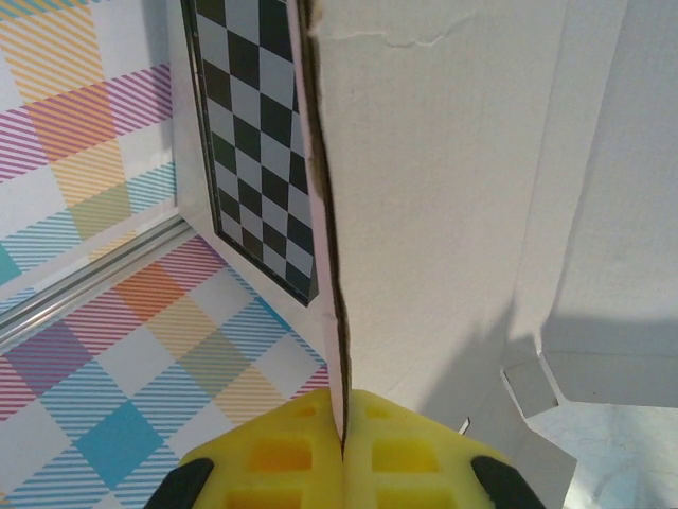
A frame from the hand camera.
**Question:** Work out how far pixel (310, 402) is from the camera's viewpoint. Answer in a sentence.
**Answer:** Seen from the camera, pixel (310, 402) lies at a depth of 0.083 m.

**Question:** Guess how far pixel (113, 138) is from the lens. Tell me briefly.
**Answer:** The distance from the camera to pixel (113, 138) is 0.545 m.

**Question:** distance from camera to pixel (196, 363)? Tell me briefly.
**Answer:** The camera sees pixel (196, 363) at a depth of 0.692 m.

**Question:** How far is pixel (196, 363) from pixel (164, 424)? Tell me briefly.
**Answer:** The distance of pixel (196, 363) from pixel (164, 424) is about 0.104 m.

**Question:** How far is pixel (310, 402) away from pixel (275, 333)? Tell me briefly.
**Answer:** Straight-line distance, pixel (310, 402) to pixel (275, 333): 0.690 m.

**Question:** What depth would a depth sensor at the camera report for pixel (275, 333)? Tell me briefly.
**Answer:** By my estimate, pixel (275, 333) is 0.756 m from the camera.

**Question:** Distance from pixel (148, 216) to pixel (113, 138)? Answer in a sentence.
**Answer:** Pixel (148, 216) lies at a distance from pixel (113, 138) of about 0.202 m.

